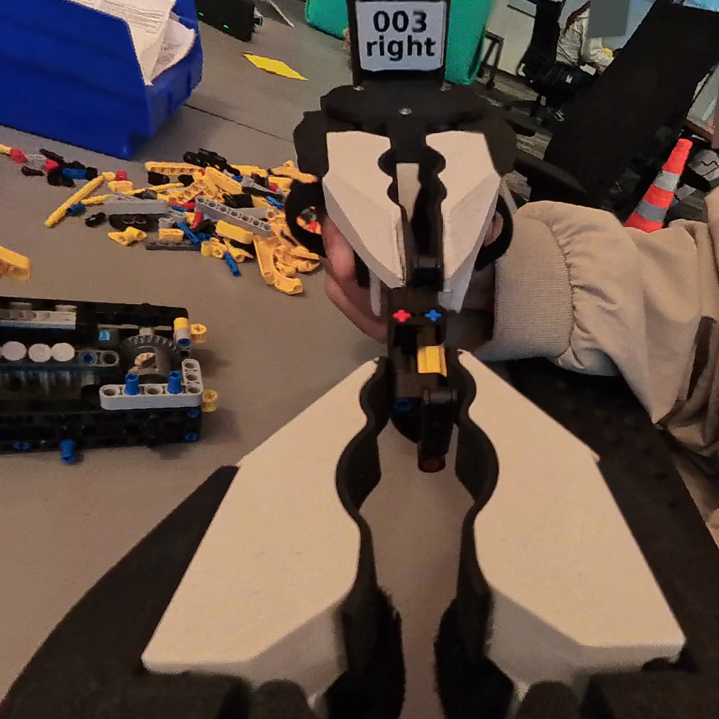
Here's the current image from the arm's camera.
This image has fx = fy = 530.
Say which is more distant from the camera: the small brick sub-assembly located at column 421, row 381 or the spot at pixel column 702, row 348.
Farther: the spot at pixel column 702, row 348
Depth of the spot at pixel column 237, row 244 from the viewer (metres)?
Estimated at 0.41 m.
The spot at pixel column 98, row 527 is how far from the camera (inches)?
About 9 in from the camera.
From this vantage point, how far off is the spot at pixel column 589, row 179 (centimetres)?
119 cm from the camera.
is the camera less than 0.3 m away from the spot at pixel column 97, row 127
no
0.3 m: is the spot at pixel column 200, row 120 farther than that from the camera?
yes
